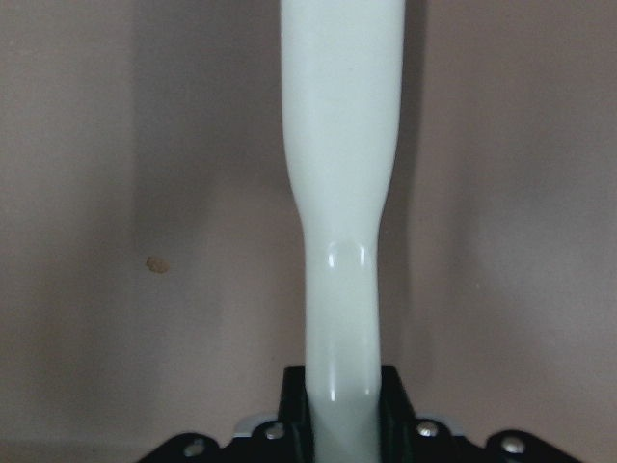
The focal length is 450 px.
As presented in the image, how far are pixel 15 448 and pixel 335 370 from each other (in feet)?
0.593

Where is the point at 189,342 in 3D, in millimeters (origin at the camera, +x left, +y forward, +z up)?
(58, 212, -52)

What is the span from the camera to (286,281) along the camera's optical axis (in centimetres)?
21.0

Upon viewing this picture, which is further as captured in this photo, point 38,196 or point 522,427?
point 522,427

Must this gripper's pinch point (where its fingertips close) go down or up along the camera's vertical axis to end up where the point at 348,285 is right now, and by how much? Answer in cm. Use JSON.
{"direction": "up", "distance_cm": 4.1}

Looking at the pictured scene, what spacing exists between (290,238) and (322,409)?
8.8 cm

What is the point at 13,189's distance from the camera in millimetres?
200

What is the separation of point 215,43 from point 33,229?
0.117 meters

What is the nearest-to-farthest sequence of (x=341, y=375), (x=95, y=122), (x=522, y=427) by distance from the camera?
(x=341, y=375) → (x=95, y=122) → (x=522, y=427)

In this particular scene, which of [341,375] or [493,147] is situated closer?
[341,375]

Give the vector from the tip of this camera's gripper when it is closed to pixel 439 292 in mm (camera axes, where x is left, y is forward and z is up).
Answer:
(-49, 54, 29)

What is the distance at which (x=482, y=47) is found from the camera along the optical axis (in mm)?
199

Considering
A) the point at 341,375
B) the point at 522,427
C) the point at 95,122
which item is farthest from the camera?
the point at 522,427

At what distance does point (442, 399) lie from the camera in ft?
0.726

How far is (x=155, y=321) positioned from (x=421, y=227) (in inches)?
5.22

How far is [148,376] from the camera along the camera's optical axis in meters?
0.214

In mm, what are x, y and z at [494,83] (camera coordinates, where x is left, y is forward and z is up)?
(-83, 202, 68)

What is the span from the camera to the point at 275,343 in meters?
0.214

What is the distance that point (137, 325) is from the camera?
0.690 feet

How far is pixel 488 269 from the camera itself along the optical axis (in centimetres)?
21.3

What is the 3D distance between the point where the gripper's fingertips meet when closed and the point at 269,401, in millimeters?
70

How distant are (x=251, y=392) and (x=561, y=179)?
0.178 meters

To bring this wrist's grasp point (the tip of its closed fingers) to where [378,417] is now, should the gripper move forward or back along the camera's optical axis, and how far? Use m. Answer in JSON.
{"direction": "back", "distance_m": 0.021}

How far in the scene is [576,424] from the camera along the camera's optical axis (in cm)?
22.6

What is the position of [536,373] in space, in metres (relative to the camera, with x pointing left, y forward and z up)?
(-0.112, 0.221, -0.070)

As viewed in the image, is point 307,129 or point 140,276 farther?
point 140,276

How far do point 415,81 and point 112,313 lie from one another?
175 mm
